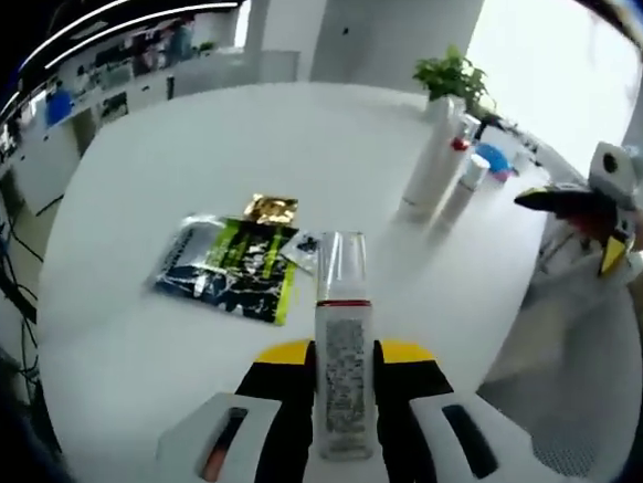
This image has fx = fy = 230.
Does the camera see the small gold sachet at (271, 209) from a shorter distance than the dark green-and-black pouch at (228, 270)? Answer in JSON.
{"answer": false}
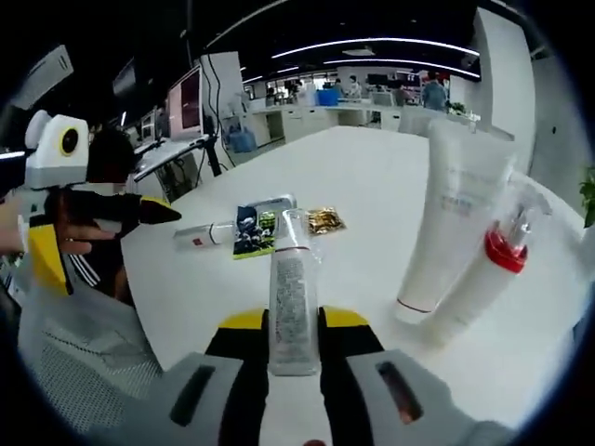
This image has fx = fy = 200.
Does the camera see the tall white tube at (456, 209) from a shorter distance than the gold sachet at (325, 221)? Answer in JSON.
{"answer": true}
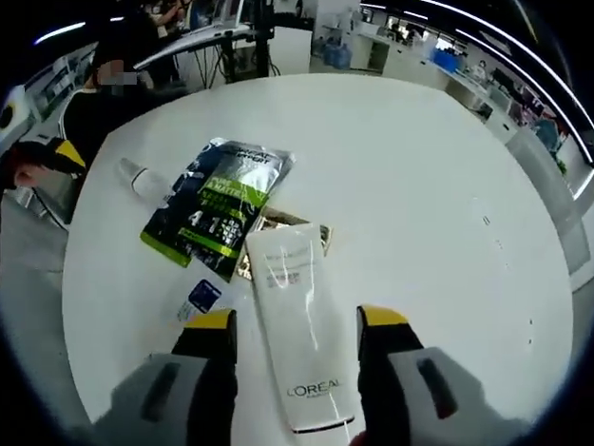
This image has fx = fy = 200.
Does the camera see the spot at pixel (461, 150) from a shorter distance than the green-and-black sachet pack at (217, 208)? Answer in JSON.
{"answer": false}
